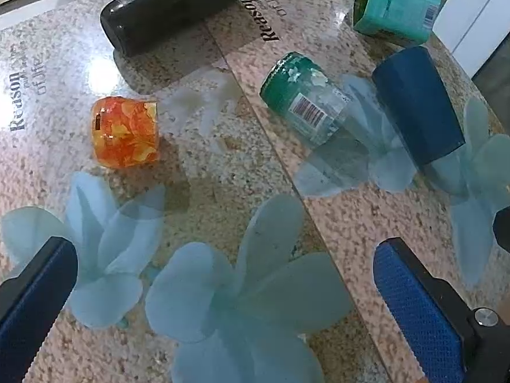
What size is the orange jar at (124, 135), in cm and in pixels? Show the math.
Real span ≈ 6.2 cm
Edges: (122, 97), (127, 167)
Apparent span = √((127 − 122)² + (167 − 97)²) = 70 px
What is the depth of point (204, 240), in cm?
31.2
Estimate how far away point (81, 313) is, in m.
0.271
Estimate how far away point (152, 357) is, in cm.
26.0
